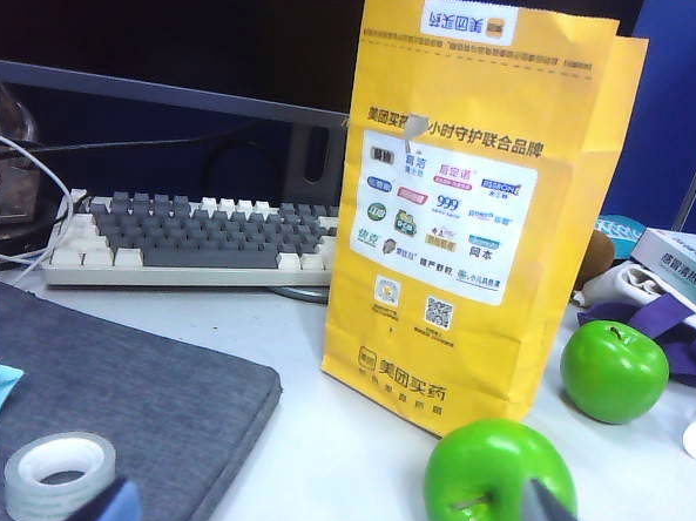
Aligning the TCP with the tape roll located at column 58, row 476 requires a shift to the left.
For the fingertips to be even with the tape roll located at column 58, row 476, the arm must advance 12 cm.
